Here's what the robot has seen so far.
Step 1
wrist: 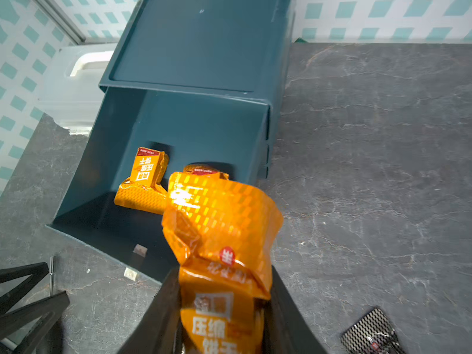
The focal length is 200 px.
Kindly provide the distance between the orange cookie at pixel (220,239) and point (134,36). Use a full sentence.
The 3D distance between the orange cookie at pixel (220,239) and point (134,36) comes to 262 mm.
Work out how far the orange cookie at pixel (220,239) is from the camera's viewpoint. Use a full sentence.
The estimated depth of the orange cookie at pixel (220,239) from the camera is 71 mm.
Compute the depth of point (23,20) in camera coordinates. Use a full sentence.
The distance between the lens and point (23,20) is 477 mm.
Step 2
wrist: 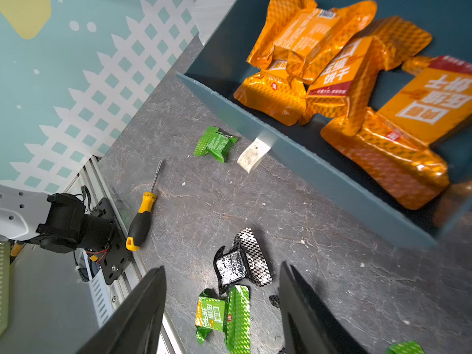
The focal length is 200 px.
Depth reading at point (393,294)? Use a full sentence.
Point (393,294) has a depth from the camera of 221 mm.
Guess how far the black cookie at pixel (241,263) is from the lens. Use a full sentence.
The black cookie at pixel (241,263) appears at a camera distance of 276 mm.
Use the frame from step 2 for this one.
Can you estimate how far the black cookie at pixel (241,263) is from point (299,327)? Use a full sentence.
The Euclidean distance from point (299,327) to the black cookie at pixel (241,263) measures 205 mm.
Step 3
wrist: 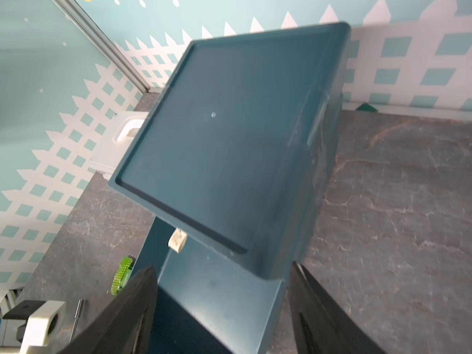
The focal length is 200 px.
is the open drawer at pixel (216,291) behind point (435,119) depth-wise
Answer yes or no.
no
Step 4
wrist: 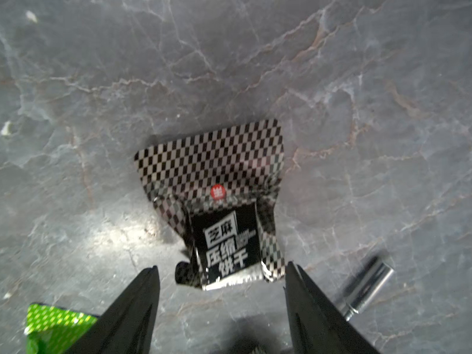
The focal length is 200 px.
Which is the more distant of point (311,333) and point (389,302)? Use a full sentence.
Of the two, point (311,333) and point (389,302), the farther is point (389,302).
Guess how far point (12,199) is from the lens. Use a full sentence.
The z-distance from the camera to point (12,199) is 91 mm.
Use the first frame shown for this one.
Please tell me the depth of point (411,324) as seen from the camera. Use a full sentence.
The distance from the camera to point (411,324) is 298 mm.
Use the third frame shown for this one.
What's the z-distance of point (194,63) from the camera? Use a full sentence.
The depth at point (194,63) is 243 mm.
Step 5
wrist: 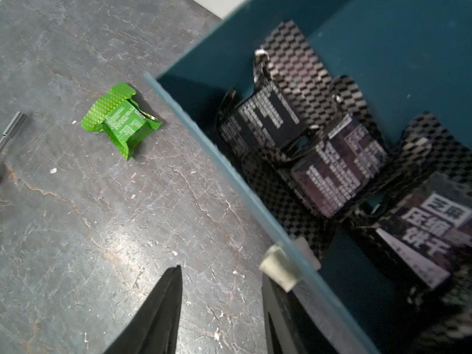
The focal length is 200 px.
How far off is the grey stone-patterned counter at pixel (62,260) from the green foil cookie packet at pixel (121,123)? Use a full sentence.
Taking depth into account, the green foil cookie packet at pixel (121,123) and the grey stone-patterned counter at pixel (62,260) are 143 mm apart.
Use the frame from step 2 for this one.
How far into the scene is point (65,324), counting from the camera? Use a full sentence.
The z-distance from the camera to point (65,324) is 390 mm.
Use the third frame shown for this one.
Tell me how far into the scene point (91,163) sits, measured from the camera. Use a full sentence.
Relative to the camera, point (91,163) sits at a depth of 401 mm.
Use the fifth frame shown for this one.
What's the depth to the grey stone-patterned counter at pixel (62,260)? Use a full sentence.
Along the camera's viewing axis, the grey stone-patterned counter at pixel (62,260) is 188 mm out.
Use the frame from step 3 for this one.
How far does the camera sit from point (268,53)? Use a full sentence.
The distance from the camera to point (268,53) is 199 mm.
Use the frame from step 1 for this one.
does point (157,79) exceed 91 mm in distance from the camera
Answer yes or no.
yes
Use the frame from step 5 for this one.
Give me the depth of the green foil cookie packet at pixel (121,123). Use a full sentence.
The distance from the camera to the green foil cookie packet at pixel (121,123) is 205 mm.
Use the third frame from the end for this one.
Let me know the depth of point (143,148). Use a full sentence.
The distance from the camera to point (143,148) is 217 mm.
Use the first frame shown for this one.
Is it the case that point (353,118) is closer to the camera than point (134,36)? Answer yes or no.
no
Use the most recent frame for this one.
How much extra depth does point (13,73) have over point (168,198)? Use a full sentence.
Taking point (168,198) as the reference, point (13,73) is farther away by 54 mm.
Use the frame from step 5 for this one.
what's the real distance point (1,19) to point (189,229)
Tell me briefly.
Straight-line distance, point (1,19) to point (189,229): 458 mm.
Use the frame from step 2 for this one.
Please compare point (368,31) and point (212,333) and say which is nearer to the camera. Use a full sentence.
Of point (368,31) and point (212,333), the one in front from the camera's view is point (368,31).
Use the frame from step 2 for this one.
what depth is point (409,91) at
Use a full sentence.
The estimated depth of point (409,91) from the camera is 124 mm.
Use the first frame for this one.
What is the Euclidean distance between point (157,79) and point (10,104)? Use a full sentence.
Point (157,79) and point (10,104) sit about 617 mm from each other.
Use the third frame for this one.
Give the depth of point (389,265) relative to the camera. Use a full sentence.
The estimated depth of point (389,265) from the camera is 286 mm.
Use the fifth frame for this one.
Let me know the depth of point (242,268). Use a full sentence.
The z-distance from the camera to point (242,268) is 181 mm.
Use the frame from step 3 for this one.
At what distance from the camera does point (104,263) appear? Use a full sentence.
Point (104,263) appears at a camera distance of 453 mm.
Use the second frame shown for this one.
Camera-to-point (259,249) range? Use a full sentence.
The depth of point (259,249) is 274 mm.
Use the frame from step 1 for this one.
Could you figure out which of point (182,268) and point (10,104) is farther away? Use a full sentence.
Of point (182,268) and point (10,104), the one with the larger depth is point (10,104).
